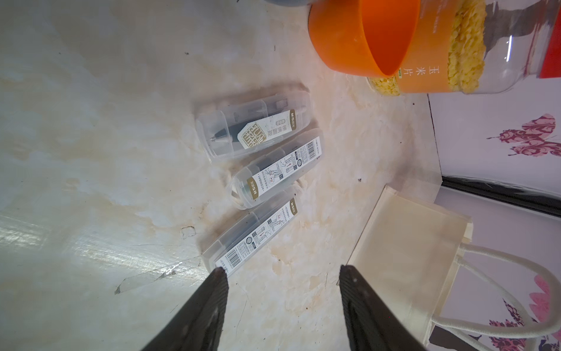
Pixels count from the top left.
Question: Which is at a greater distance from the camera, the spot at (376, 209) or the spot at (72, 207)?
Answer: spot at (376, 209)

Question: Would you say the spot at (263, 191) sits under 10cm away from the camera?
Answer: No

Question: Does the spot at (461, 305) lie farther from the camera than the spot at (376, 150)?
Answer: Yes

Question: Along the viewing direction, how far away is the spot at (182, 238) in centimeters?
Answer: 19.4

